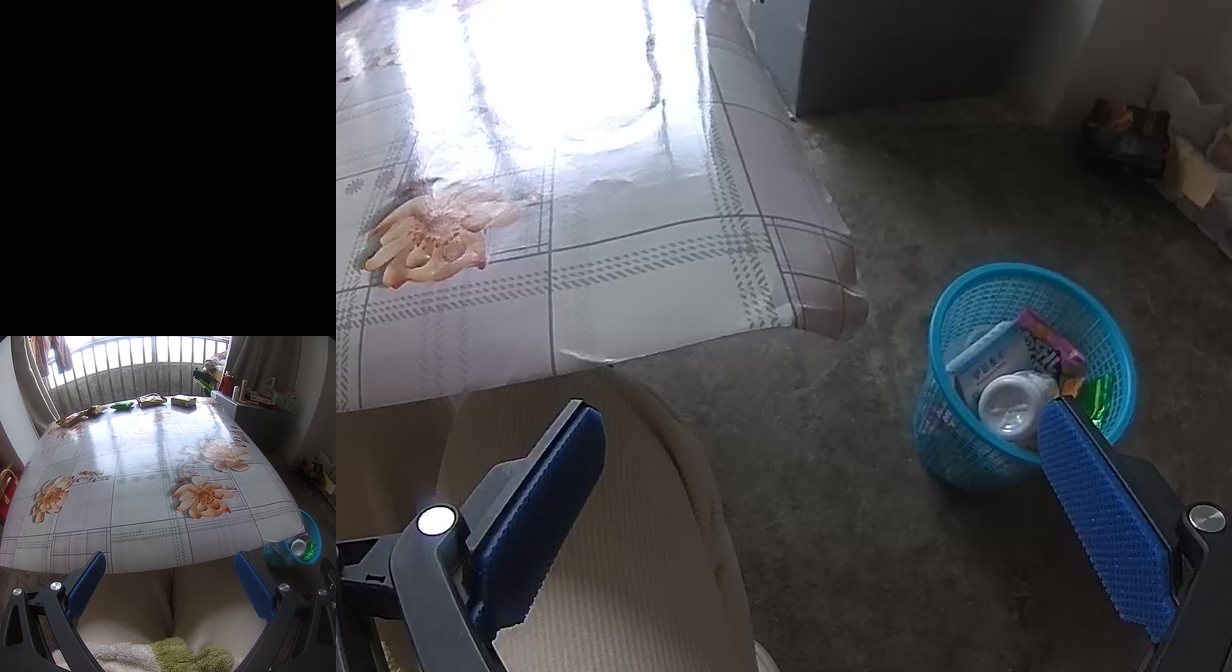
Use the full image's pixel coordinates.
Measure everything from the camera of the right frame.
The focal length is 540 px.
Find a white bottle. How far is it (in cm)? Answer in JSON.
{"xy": [1017, 401], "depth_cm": 47.7}
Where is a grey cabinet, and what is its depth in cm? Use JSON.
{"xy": [881, 7], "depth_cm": 97.8}
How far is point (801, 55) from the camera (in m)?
1.00
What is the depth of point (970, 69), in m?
1.21
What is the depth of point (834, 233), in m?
0.27
